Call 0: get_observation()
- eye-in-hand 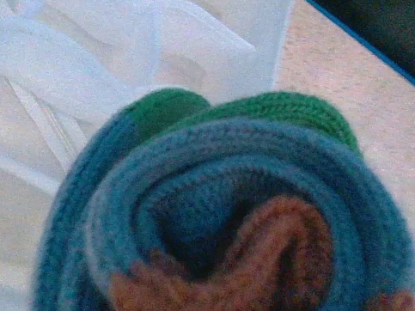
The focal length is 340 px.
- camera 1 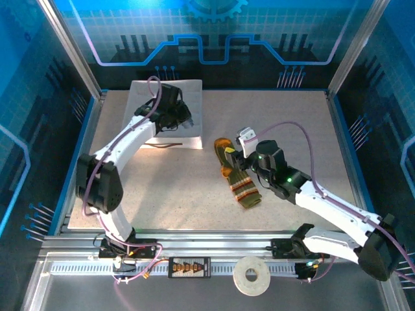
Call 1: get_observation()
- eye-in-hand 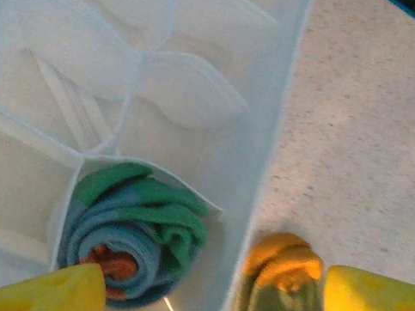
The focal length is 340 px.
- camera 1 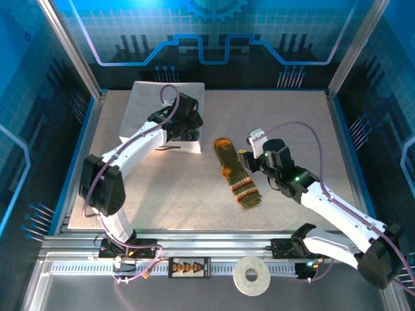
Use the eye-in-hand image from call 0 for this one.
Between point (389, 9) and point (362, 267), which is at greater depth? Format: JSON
{"result": "point (389, 9)"}
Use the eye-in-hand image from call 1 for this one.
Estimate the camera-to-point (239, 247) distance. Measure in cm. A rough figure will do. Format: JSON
{"result_cm": 17}
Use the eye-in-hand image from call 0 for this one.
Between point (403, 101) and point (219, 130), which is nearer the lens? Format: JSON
{"result": "point (219, 130)"}
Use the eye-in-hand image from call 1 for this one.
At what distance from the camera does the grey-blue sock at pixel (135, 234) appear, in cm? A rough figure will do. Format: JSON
{"result_cm": 15}
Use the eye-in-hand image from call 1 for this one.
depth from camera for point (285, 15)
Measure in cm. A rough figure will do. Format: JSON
{"result_cm": 22}
